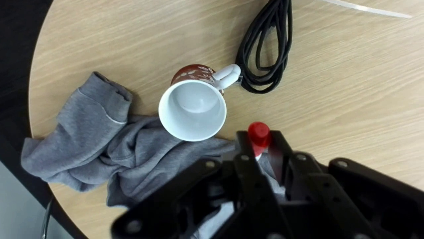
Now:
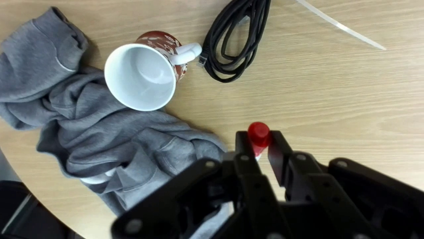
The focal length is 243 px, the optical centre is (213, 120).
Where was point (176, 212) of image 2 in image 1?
on the gripper
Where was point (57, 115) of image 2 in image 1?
[118, 167]
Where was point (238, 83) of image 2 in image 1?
[275, 90]
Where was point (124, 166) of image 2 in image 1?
hidden
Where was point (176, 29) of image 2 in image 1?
[206, 58]
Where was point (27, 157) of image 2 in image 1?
[93, 217]
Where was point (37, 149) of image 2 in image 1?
[108, 204]
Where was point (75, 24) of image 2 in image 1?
[115, 81]
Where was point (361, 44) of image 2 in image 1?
[386, 19]
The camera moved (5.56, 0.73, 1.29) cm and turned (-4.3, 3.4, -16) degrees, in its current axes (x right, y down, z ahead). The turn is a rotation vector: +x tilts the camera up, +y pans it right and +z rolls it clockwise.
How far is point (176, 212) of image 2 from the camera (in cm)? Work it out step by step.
Same point in image 1: it moves with the camera, so can't triangulate
Depth ≈ 9.1 cm
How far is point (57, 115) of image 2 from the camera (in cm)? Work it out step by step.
Same point in image 1: (118, 167)
Lens distortion: small
Without the rotation = (118, 167) rotated by (4.3, -3.4, 16) degrees = (95, 119)
Parallax in x = 95 - 57 = 38 px
Pixels from centre = 95 - 213 = -118 px
Depth = (focal length × move right - pixels from centre × move ahead) / parallax = (243 × 5.56 - (-118) × 1.29) / 38 = (1351.08 - (-152.22)) / 38 = 1503.3 / 38 = 39.6 cm
